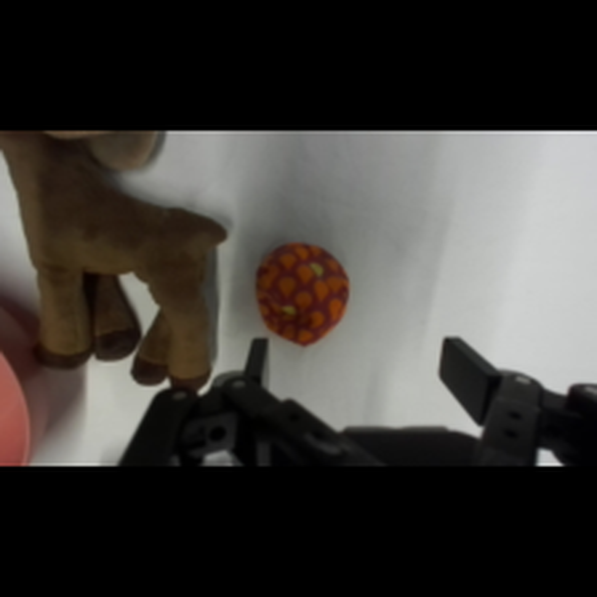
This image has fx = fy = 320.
narrower than 100 millimetres, the red ball? yep
Give the depth of the white table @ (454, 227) relative to the camera. Answer in millimeters. Answer in a sentence. The estimated depth of the white table from the camera is 252 millimetres.
camera to the red ball distance pls
Answer in millimeters. Answer in a sentence. The camera is separated from the red ball by 195 millimetres.
